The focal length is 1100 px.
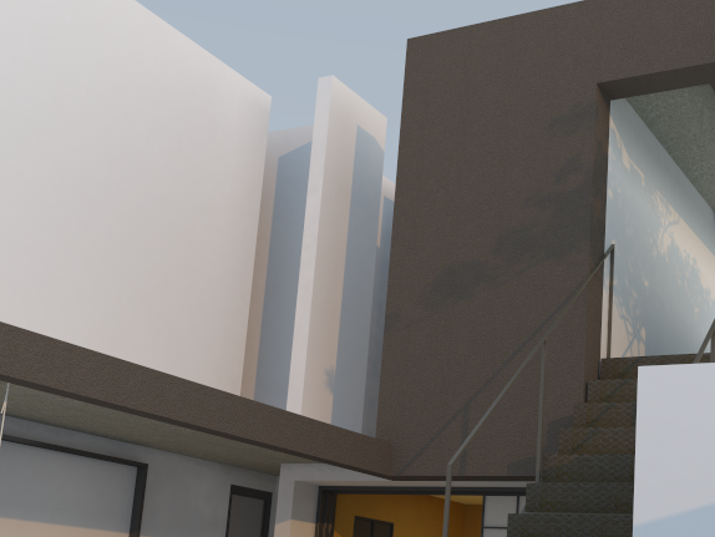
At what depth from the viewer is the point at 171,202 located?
9.65 m

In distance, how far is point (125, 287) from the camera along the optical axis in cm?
908

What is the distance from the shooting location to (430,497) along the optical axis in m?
11.3

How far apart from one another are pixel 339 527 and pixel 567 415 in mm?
2921

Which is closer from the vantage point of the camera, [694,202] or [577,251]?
[577,251]

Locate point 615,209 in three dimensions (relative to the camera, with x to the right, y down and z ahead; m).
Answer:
(2.05, -0.47, 8.68)

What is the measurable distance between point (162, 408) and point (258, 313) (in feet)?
15.5

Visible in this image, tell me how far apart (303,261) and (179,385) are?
351 centimetres

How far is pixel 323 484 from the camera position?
31.0 feet

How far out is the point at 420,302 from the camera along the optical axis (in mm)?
8802

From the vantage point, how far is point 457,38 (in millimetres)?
9379

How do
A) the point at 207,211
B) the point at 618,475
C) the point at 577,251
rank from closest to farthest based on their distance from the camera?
the point at 618,475
the point at 577,251
the point at 207,211

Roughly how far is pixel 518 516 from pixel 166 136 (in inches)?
191

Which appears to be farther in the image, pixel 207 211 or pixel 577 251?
pixel 207 211

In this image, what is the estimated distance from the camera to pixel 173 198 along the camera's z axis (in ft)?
31.8

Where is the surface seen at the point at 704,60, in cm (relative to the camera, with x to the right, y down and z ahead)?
(254, -152, 807)

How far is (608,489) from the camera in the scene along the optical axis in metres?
6.49

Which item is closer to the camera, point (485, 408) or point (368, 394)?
point (485, 408)

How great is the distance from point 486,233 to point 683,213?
2.63m

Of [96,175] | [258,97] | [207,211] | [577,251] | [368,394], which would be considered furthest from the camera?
[368,394]

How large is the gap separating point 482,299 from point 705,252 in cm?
347

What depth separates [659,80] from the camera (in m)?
8.37

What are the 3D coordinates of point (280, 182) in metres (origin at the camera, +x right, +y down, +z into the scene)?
(-0.78, -0.87, 11.53)
